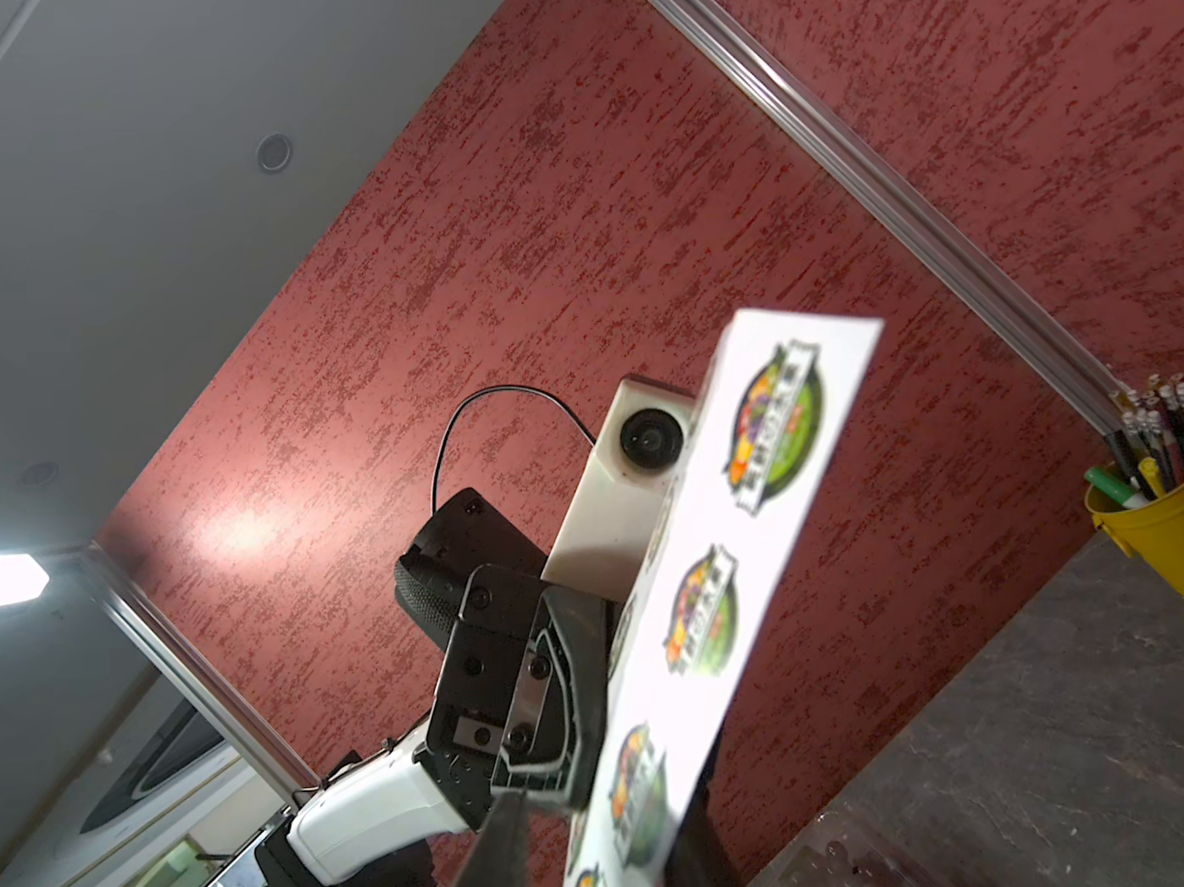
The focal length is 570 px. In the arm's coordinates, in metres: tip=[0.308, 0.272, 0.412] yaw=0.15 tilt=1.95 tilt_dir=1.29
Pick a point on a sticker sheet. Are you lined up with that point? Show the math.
Sticker sheet: at (724, 601)
Going straight down, the gripper lands at: (613, 849)
Error right in the picture: about 0.038 m
Error up in the picture: about -0.023 m, ignoring height (the point only appears above the landing spot because of the viewpoint)
Picture right, in the arm's axes = (cos(yaw), sin(yaw)) = (cos(0.15), sin(0.15)) = (0.989, 0.149)
Picture up, in the arm's axes = (-sin(yaw), cos(yaw)) = (-0.149, 0.989)
Move = error right * picture right + error up * picture up = 0.038 * (0.989, 0.149) + (-0.023) * (-0.149, 0.989) = (0.041, -0.017) m
Goal = tip + move = (0.308, 0.272) + (0.041, -0.017) = (0.349, 0.255) m
Length of the move = sqrt(0.041^2 + (-0.017)^2) = 0.044 m
Lined up (within 0.02 m)? 0.044 >= 0.02, so no
